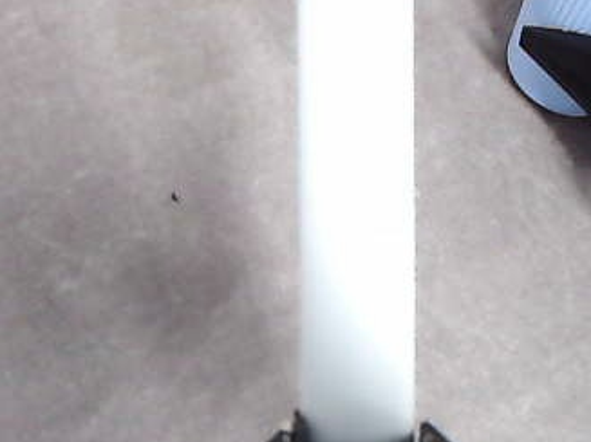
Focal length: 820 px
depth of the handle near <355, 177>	0.119 meters
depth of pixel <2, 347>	0.305 meters
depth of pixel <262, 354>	0.314 meters
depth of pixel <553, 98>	0.369 meters
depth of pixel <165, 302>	0.319 meters
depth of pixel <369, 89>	0.120 meters
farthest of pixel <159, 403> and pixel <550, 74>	Pixel <550, 74>
